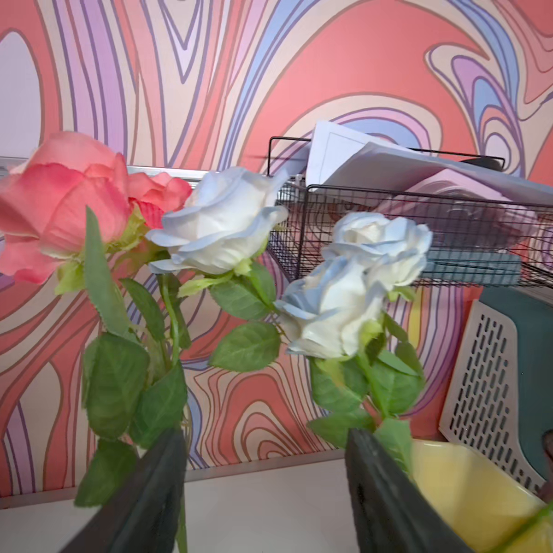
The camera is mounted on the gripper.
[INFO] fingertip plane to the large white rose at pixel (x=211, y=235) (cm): 9.2
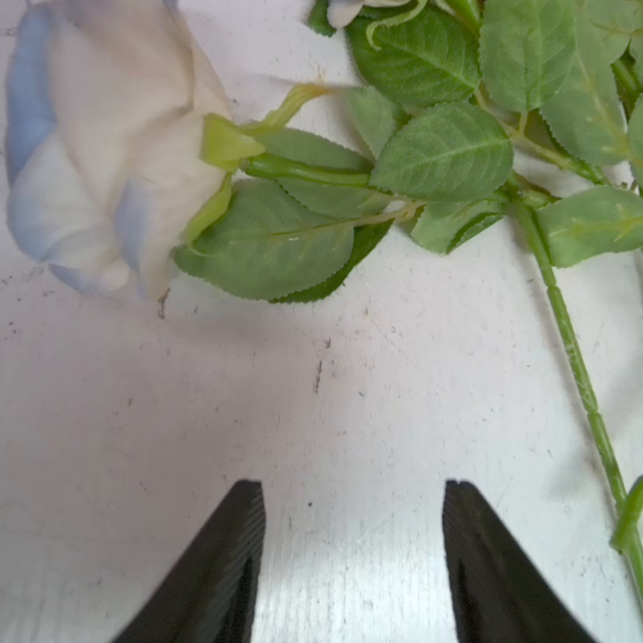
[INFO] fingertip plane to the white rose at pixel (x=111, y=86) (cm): 2.9
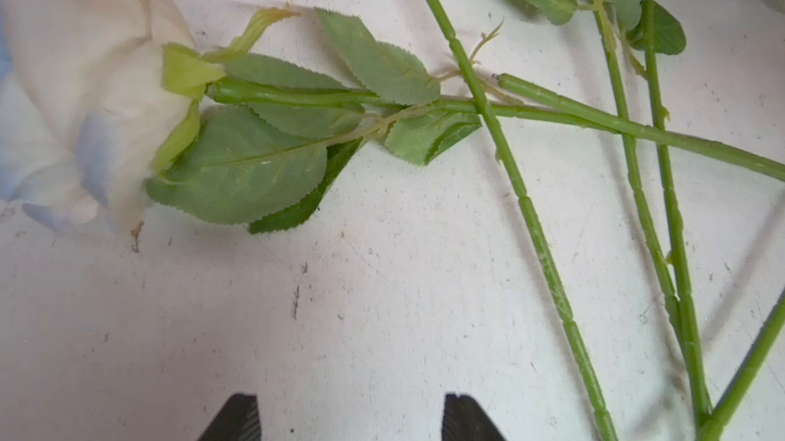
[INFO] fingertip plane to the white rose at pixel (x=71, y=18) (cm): 3.1
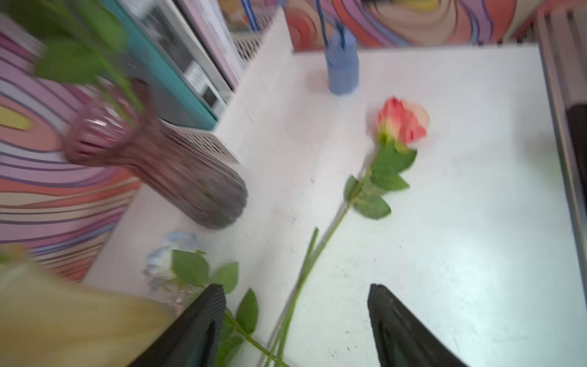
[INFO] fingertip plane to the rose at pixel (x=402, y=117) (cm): 24.8
